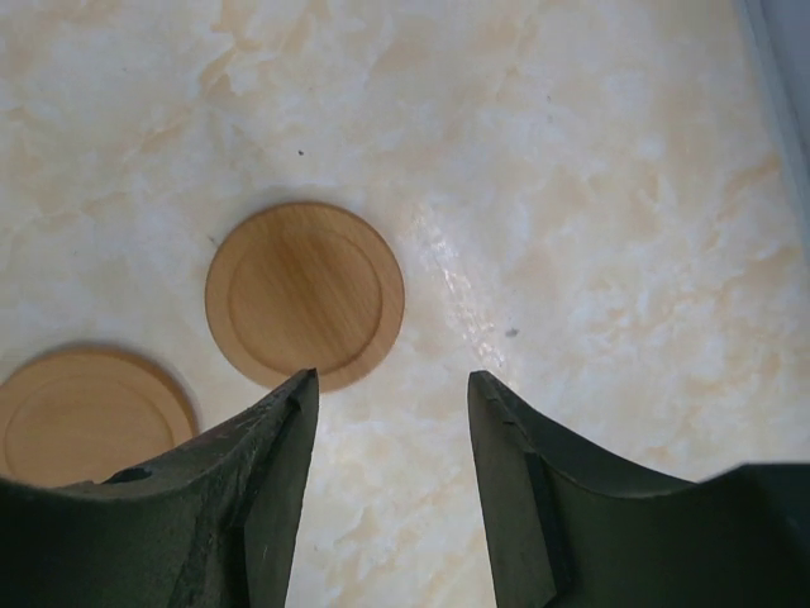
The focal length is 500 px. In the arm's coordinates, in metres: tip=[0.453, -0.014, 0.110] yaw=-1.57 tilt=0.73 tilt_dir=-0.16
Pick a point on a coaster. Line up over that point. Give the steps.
Coaster: pixel (305, 290)
Spot straight below the gripper: (367, 323)
Offset right in the picture ≈ -0.029 m
Offset up in the picture ≈ 0.015 m
Picture right, in the arm's axes = (cos(yaw), sin(yaw)) = (cos(-1.57), sin(-1.57)) = (0.001, -1.000)
Picture up, in the arm's axes = (-sin(yaw), cos(yaw)) = (1.000, 0.001)
Move = offset right * picture right + offset up * picture up = -0.029 * (0.001, -1.000) + 0.015 * (1.000, 0.001) = (0.015, 0.029) m
Target = tip + move = (0.453, -0.014) + (0.015, 0.029) = (0.468, 0.015) m
Length of the move = sqrt(0.015^2 + 0.029^2) = 0.033 m
Lined up before moving (within 0.02 m)? 0.033 >= 0.02, so no
